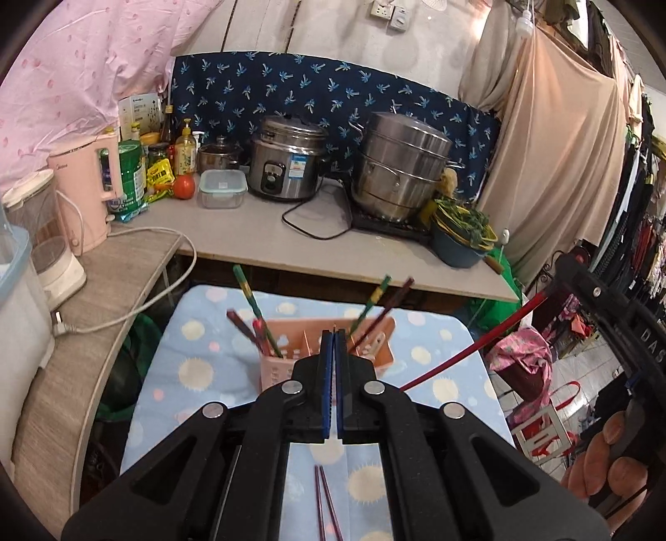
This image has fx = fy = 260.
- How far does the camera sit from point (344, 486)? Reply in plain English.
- From the lens, point (344, 486) is about 265 mm away.
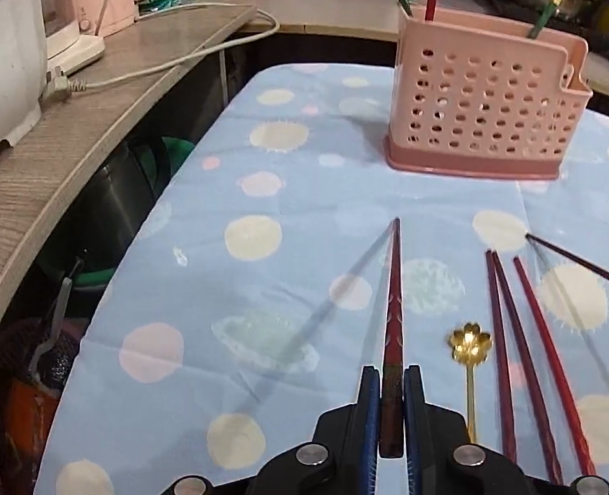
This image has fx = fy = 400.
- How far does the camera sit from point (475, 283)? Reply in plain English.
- From the lens, point (475, 283) is about 271 mm away.
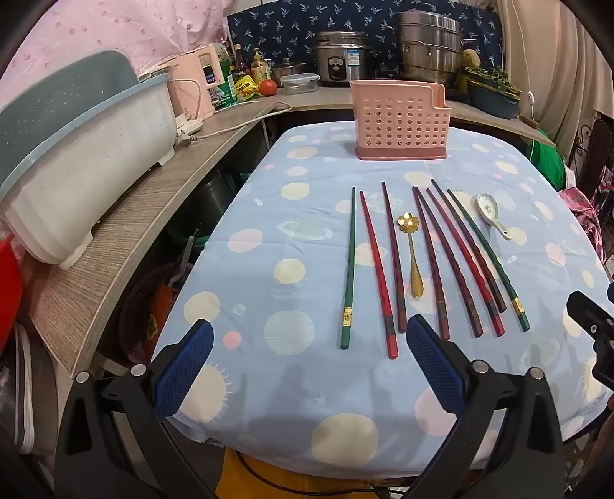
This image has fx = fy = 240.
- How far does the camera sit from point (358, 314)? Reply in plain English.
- From the lens, point (358, 314) is about 213 mm away.
